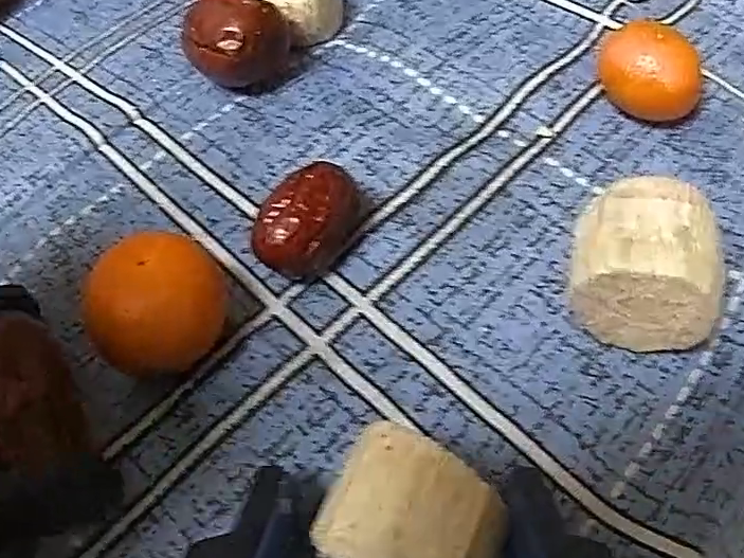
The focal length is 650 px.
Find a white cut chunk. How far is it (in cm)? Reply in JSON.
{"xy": [410, 526], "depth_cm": 9.9}
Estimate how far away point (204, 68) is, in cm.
19.1
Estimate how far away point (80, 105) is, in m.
0.204
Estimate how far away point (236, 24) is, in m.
0.183
